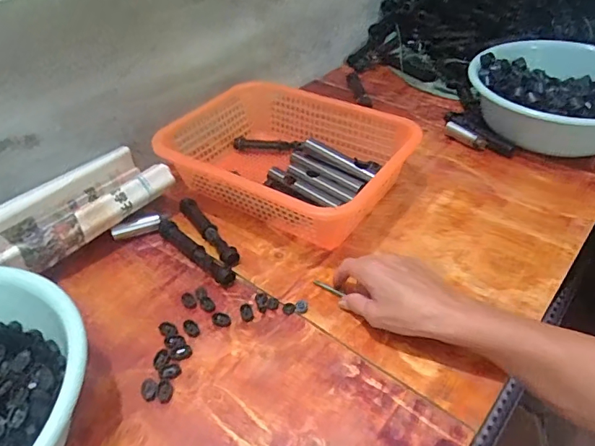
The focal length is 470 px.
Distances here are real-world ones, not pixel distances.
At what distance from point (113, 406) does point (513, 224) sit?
532 millimetres

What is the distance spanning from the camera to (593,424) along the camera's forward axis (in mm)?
399

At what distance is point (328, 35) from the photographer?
96.5cm

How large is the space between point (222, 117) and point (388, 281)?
17.03 inches

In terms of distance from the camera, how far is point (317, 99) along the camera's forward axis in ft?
2.437

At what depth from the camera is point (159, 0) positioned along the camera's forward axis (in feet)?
2.127

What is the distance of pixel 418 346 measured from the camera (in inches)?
19.50

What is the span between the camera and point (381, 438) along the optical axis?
0.425 metres

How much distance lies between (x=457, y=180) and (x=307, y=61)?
1.362 feet

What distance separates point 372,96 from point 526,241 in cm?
45.2

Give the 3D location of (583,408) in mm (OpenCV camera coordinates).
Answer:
(252, 164, 398)

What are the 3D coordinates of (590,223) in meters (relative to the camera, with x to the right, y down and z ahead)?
(0.397, 0.001, 0.611)

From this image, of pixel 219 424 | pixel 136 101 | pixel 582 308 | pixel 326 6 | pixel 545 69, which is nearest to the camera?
pixel 219 424

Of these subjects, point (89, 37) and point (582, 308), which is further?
point (582, 308)

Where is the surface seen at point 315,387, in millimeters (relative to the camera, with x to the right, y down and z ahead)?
(18, 166, 469)

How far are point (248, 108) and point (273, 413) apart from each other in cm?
52.2

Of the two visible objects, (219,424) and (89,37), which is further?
(89,37)

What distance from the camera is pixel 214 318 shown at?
53.8 cm

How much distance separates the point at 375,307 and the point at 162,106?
467 millimetres

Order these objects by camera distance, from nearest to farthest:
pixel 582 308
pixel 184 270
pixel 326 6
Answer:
pixel 184 270, pixel 326 6, pixel 582 308

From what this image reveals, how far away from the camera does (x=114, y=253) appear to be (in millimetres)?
634

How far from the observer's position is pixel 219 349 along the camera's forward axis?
0.510 m

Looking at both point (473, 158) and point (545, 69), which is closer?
point (473, 158)
